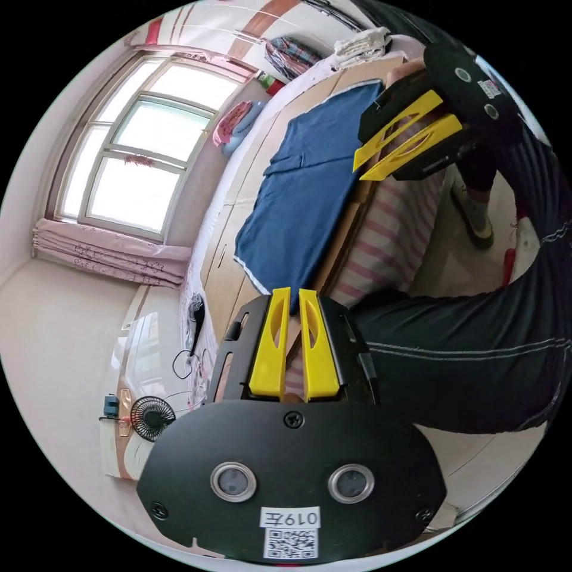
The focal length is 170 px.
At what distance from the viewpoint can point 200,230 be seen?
3032 mm

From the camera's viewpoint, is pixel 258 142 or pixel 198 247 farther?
pixel 198 247

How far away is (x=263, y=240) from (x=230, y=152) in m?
3.52

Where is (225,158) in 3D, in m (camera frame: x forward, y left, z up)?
(2.846, 1.366, 2.858)

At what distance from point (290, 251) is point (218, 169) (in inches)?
149.15

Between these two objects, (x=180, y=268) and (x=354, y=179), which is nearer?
(x=354, y=179)

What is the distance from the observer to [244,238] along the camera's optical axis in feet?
2.44

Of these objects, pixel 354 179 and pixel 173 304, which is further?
pixel 173 304

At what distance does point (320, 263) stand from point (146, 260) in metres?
4.11

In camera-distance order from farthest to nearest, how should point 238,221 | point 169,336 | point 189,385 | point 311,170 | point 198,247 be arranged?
1. point 198,247
2. point 169,336
3. point 189,385
4. point 238,221
5. point 311,170

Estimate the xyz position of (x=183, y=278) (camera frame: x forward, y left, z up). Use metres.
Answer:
(3.369, 2.358, 0.266)

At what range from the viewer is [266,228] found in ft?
2.03

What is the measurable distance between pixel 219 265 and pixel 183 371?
4.740ft

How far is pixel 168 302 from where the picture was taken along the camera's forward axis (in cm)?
291.7

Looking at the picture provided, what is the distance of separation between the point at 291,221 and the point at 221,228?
1132 millimetres

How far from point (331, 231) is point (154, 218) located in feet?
14.67

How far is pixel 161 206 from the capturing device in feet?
9.75

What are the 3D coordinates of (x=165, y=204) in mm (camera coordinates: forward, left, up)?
(2986, 2867, 2008)

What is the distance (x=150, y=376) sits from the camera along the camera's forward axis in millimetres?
1365

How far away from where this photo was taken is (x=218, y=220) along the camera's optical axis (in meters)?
1.62

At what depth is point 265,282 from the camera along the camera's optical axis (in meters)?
0.55

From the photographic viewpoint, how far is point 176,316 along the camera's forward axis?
2635 millimetres

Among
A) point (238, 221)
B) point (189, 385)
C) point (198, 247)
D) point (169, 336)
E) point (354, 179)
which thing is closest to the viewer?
point (354, 179)
